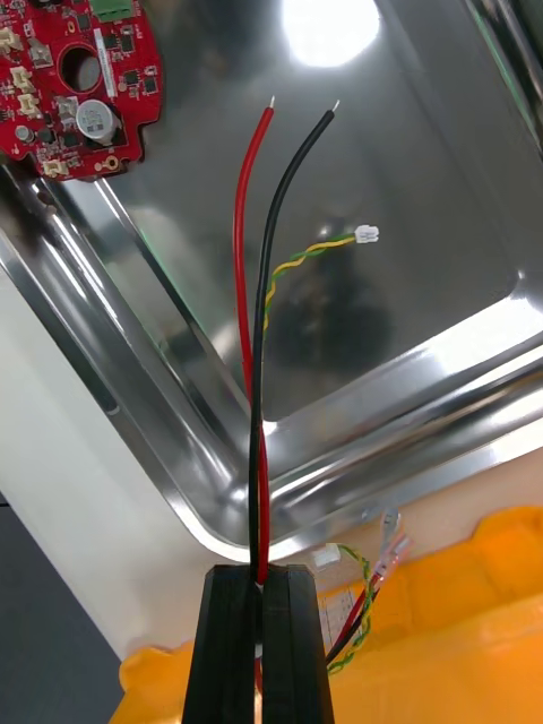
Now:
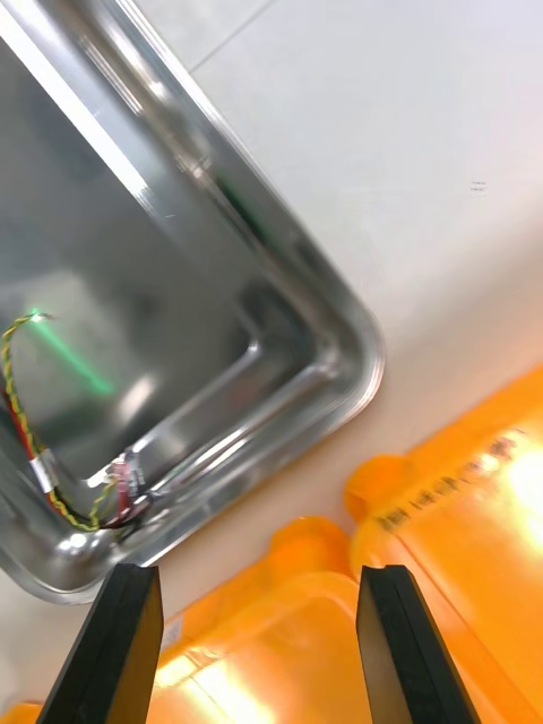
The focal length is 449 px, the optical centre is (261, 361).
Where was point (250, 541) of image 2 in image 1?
[450, 523]
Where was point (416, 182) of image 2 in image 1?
out of view
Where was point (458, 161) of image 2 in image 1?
out of view
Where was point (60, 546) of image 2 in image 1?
[232, 493]
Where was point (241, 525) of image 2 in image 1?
[444, 503]
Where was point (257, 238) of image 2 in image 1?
out of view
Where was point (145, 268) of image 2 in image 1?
[406, 177]
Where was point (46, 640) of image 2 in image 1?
[187, 589]
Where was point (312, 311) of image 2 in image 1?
out of view
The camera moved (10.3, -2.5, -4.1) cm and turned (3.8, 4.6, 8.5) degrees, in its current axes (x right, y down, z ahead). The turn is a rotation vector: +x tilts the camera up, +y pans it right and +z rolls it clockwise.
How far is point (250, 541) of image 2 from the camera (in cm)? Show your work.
Match in image 1: (450, 523)
Lens distortion: small
Corrected for the turn = (450, 523) rotated by (-3.8, -4.6, -8.5) degrees = (436, 524)
Parallax in x = 436 − 250 = 186 px
Pixels from centre = 436 − 261 = 175 px
Depth = (focal length × move right − pixels from centre × move ahead) ÷ parallax = (449 × 10.3 − 175 × (-4.1)) ÷ 186 = (4624.7 − (-717.5)) ÷ 186 = 5342.2 ÷ 186 = 28.7 cm
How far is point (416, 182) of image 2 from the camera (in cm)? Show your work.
Match in image 1: out of view, so can't triangulate
Depth by eye ≈ 24.1 cm
